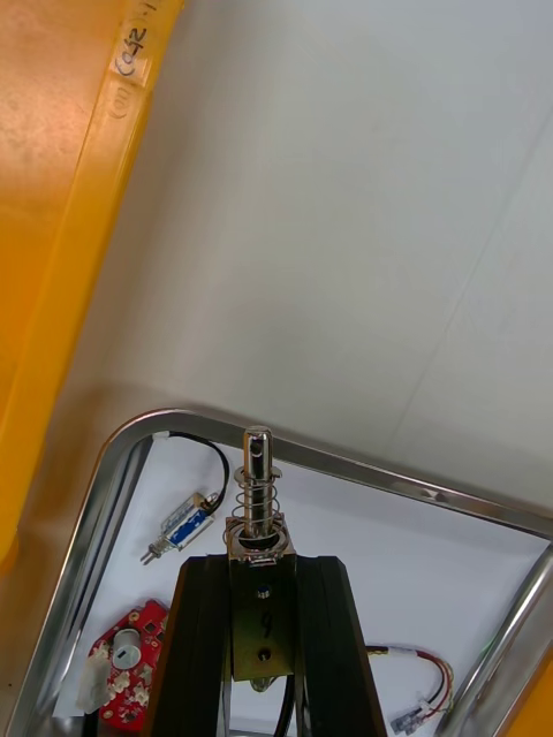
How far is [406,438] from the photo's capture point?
292mm

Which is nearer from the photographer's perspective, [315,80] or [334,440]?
[315,80]

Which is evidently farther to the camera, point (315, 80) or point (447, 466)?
point (447, 466)

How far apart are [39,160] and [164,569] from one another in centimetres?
23.9

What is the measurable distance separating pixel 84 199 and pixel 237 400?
0.14m

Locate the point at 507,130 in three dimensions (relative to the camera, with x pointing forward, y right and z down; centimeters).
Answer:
(25.4, 13.7, -12.9)

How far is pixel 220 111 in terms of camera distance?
22.4 centimetres

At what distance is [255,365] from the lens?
26.0cm

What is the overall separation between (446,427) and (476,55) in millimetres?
215

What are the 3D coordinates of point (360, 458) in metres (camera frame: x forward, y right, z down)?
(0.288, 0.060, 0.065)

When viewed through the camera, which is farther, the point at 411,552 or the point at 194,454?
the point at 411,552

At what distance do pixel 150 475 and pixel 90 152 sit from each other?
0.17m

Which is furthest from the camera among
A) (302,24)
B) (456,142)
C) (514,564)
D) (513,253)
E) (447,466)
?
(514,564)

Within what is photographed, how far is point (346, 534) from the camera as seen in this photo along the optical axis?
29.9 cm

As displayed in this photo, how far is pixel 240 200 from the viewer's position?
0.775 ft

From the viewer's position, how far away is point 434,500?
0.920ft

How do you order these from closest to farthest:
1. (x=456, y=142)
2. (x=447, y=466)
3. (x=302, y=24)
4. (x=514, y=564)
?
(x=302, y=24)
(x=456, y=142)
(x=447, y=466)
(x=514, y=564)

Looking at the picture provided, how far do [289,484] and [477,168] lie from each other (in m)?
0.22

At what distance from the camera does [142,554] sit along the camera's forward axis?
27.4 cm

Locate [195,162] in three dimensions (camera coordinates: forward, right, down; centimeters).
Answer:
(22.8, -3.6, -9.8)

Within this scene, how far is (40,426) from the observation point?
0.18m

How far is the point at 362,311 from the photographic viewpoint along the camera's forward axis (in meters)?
0.26

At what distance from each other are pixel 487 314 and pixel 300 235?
0.13 meters
